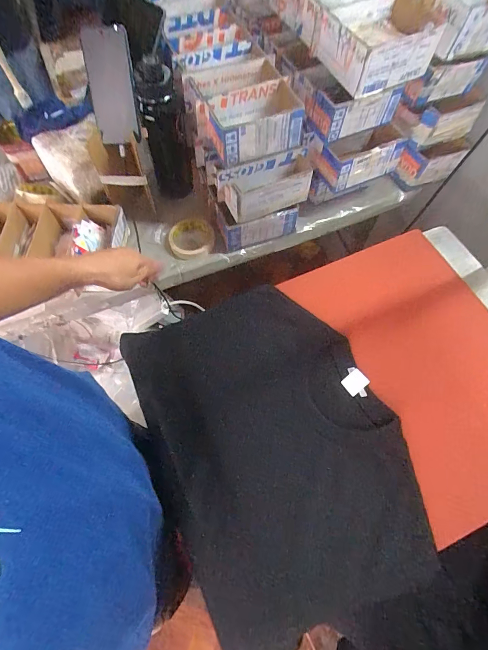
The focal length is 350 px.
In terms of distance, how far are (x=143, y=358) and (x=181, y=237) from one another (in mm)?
355

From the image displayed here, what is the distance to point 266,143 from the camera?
2.078 ft

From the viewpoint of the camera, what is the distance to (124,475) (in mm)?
382

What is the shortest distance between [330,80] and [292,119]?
15.8 centimetres

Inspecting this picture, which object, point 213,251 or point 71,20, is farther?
point 71,20

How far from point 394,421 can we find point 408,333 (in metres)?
0.15

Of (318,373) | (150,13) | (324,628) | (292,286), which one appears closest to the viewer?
(318,373)

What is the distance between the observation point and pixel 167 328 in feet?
1.79

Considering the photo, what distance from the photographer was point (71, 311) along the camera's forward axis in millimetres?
701

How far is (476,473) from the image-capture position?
1.474 feet

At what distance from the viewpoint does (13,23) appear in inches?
47.47

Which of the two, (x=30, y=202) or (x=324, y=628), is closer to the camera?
(x=30, y=202)

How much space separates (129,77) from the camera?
621mm

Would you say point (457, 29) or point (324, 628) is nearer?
point (457, 29)

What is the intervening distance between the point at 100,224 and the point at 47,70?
2.765 feet

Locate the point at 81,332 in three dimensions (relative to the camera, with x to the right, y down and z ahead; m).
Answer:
(-0.506, 0.022, 1.104)

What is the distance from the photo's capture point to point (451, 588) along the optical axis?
1.411 feet

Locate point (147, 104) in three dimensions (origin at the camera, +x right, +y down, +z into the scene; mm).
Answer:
(-173, -396, 638)

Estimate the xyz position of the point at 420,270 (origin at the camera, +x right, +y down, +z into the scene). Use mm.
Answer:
(285, -89, 575)

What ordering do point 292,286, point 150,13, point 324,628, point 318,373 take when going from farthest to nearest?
point 324,628 → point 150,13 → point 292,286 → point 318,373

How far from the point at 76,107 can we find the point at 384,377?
85.3 cm

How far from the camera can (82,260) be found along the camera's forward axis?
498 millimetres

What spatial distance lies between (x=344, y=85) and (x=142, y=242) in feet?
1.64
